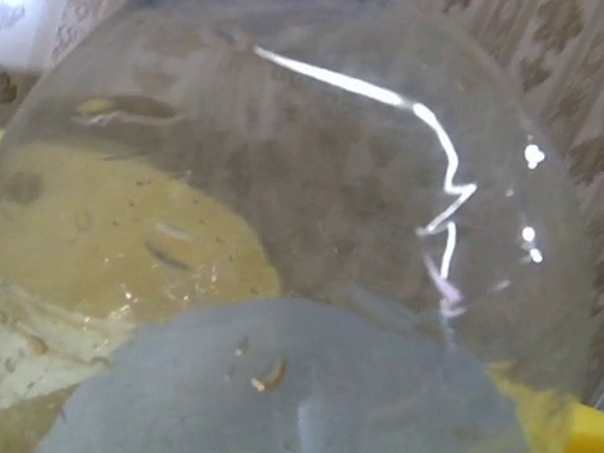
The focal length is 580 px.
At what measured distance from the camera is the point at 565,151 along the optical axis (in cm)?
74.9

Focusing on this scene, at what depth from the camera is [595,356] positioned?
930 mm

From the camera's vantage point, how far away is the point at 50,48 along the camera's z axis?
1.732 feet

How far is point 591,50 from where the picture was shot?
0.69m

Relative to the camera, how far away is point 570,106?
72.1 cm

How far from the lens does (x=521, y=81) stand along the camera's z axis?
2.252 ft

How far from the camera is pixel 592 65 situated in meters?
0.70
